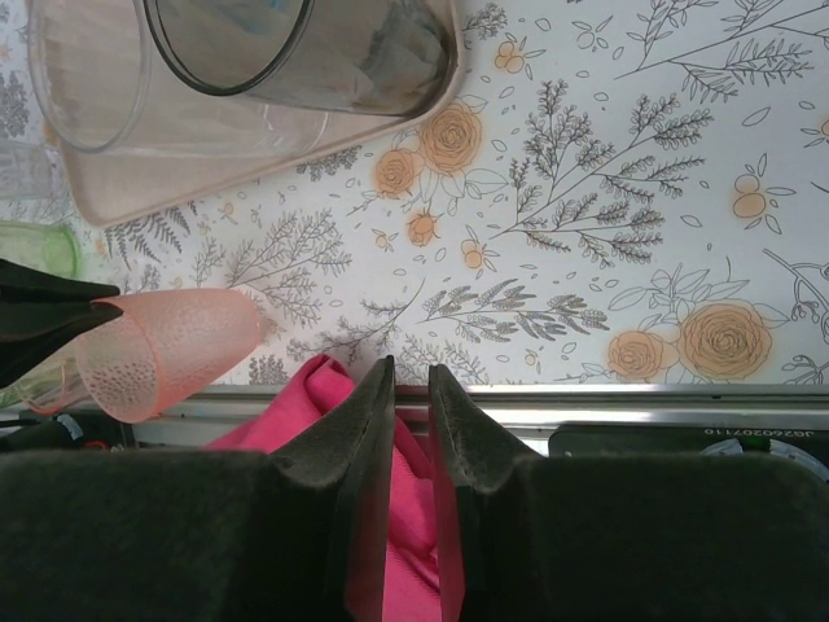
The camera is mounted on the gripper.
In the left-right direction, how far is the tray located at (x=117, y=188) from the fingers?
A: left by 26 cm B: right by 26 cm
A
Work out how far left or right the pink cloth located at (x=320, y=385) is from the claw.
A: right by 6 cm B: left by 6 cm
B
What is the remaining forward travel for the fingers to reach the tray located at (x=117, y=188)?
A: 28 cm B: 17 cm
A
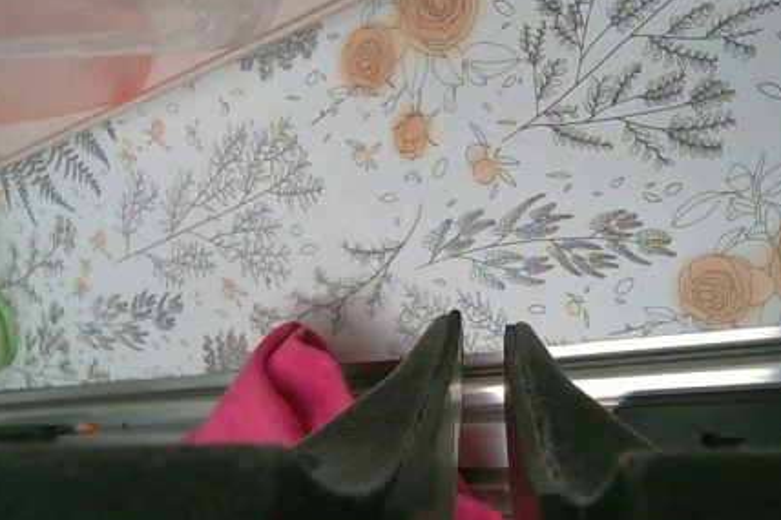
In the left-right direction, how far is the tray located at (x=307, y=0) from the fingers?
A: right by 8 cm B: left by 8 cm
B
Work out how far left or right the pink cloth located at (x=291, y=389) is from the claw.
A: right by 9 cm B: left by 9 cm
B
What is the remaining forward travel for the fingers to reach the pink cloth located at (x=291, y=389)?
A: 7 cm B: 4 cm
A
